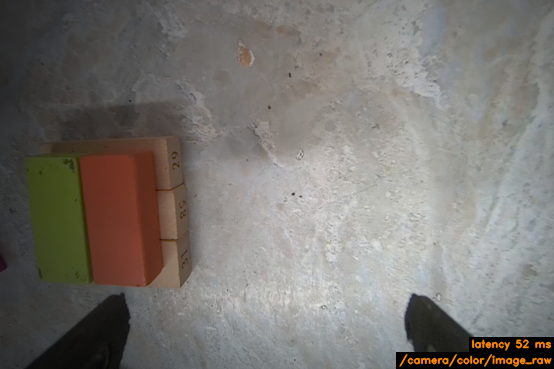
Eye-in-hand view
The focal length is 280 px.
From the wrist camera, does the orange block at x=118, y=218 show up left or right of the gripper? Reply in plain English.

The side of the gripper that the orange block at x=118, y=218 is on is the left.

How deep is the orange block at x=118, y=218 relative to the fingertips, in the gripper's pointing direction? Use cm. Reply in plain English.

Measured along the approach axis, the fingertips are short of the orange block at x=118, y=218 by 4.6 centimetres.

